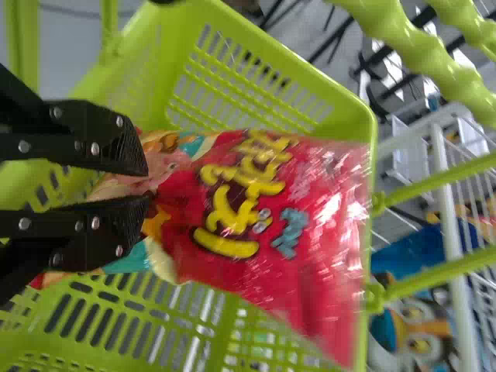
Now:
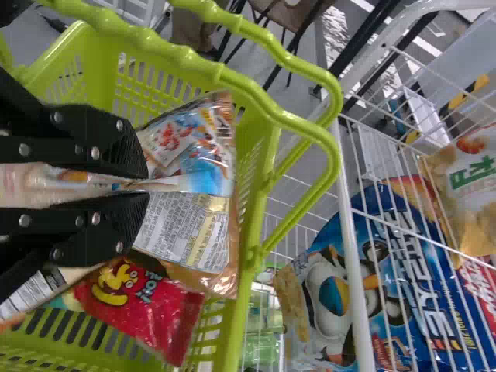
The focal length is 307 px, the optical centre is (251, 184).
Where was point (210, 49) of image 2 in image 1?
[257, 9]
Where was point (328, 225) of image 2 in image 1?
[387, 248]
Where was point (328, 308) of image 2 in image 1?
[379, 340]
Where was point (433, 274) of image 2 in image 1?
out of view
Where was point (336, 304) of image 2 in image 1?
[390, 339]
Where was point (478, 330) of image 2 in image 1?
out of view
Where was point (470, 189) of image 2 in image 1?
out of view
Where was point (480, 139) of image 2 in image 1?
out of view
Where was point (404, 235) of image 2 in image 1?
[486, 286]
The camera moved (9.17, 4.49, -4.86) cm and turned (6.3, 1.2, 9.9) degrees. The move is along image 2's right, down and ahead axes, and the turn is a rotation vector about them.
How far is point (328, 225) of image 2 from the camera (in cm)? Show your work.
Same point in image 1: (387, 248)
Lens distortion: small
Without the rotation = (387, 248) rotated by (-6.3, -1.2, -9.9) degrees = (395, 259)
Disparity in x = 395 - 328 = 67 px
Pixels from centre = 395 - 251 = 144 px
Depth = (focal length × move right - pixels from centre × move ahead) / disparity = (307 × 9.17 - 144 × (-4.86)) / 67 = (2815.19 - (-699.84)) / 67 = 3515.03 / 67 = 52.5 cm
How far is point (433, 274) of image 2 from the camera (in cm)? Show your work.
Same point in image 1: out of view, so can't triangulate
Depth by eye ≈ 37.6 cm
